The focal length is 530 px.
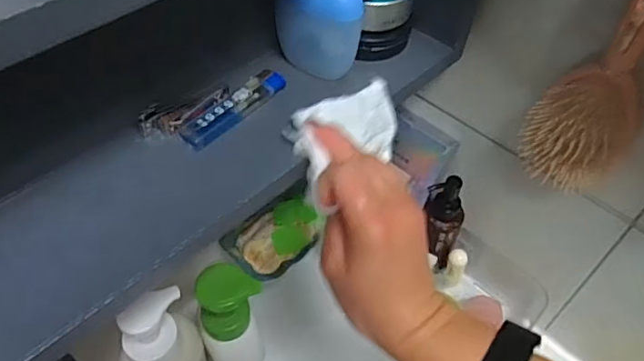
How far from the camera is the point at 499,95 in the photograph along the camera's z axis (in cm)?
49.5

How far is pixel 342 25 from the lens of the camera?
37.1 centimetres

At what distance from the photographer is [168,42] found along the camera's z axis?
36.8cm

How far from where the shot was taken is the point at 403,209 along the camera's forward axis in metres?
0.326

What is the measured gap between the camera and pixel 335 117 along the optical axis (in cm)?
36.9

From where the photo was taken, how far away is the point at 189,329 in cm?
49.5

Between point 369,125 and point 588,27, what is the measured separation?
186mm

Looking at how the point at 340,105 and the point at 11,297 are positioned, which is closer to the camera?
the point at 11,297

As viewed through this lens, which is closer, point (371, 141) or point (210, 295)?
point (371, 141)

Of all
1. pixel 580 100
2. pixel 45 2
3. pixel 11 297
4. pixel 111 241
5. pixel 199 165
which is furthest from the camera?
pixel 580 100

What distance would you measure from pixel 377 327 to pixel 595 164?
223mm

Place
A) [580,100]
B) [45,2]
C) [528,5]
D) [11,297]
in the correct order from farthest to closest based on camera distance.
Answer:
[528,5]
[580,100]
[11,297]
[45,2]

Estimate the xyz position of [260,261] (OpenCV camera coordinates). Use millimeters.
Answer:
(-65, 83, 561)

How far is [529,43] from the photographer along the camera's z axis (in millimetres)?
450

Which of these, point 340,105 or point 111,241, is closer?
point 111,241

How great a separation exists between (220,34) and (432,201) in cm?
30.2

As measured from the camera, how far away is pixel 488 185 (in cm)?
61.1

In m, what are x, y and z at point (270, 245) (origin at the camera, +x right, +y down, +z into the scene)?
(-0.056, 0.069, 0.571)

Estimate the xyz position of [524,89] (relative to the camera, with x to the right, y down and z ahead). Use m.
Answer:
(0.177, -0.081, 0.475)

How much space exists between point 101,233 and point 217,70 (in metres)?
0.144

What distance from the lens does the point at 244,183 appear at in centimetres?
36.2

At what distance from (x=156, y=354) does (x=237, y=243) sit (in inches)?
6.07
